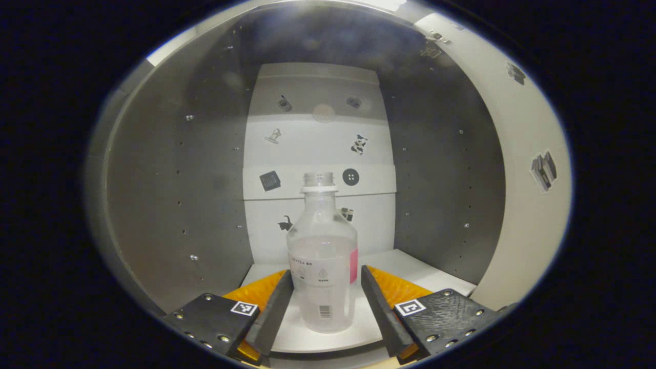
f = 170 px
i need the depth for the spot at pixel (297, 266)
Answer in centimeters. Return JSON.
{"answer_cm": 10.8}
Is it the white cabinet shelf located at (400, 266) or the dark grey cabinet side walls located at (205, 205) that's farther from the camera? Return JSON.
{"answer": "white cabinet shelf"}
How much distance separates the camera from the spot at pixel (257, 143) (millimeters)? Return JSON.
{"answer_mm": 352}
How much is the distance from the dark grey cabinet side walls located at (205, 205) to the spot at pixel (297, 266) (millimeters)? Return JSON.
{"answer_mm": 151}
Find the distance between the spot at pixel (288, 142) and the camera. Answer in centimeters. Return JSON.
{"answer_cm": 36.4}
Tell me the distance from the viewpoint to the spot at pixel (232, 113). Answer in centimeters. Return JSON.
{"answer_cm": 24.2}
